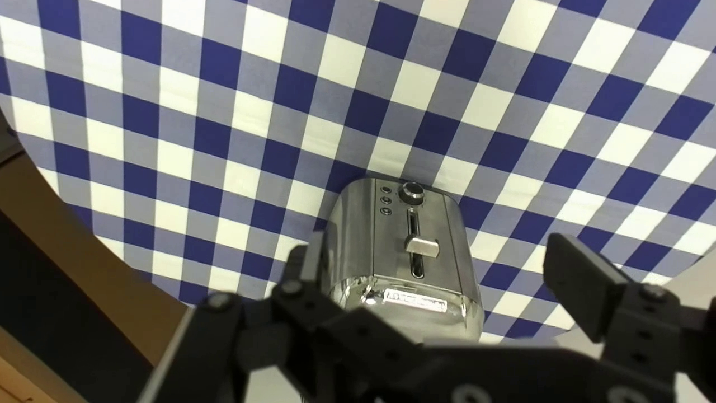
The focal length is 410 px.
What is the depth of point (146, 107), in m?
0.460
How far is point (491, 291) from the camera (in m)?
0.582
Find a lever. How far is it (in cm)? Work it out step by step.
Pixel: (423, 245)
Edge pixels: (405, 242), (439, 249)
Apparent size = sqrt((439 - 405)^2 + (249 - 242)^2) = 35 px
Real size ≈ 3.2 cm
Depth = focal length * real size / apparent size = 410 * 3.2 / 35 = 37.5 cm
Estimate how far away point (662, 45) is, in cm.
39.9
